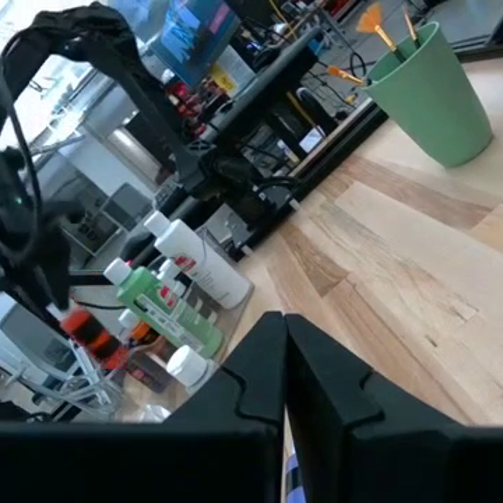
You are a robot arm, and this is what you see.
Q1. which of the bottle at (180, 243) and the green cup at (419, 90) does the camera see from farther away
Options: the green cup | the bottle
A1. the bottle

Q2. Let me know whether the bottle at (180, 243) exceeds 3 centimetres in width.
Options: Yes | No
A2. Yes

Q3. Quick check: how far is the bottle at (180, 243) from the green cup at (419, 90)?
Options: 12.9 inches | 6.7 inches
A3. 12.9 inches

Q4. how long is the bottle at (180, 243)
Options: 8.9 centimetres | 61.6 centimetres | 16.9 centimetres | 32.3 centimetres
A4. 16.9 centimetres

